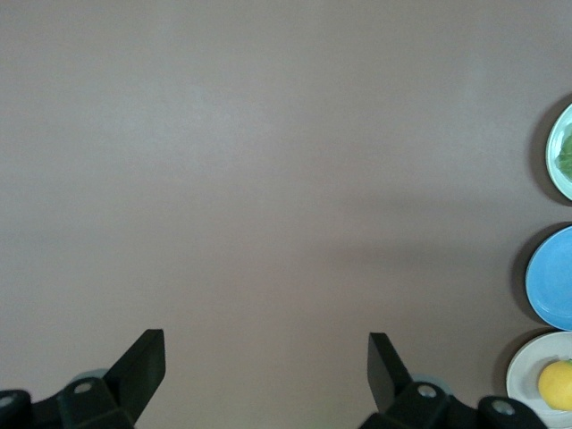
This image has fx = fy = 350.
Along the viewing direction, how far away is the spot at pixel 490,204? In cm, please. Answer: Its depth is about 60.3 centimeters.
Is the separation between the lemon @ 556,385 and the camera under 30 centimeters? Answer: no
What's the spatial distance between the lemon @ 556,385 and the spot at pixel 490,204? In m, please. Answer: They're about 0.343 meters apart.
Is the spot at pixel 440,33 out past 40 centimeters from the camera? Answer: yes
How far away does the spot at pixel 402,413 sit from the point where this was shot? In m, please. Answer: The depth is 0.092 meters.
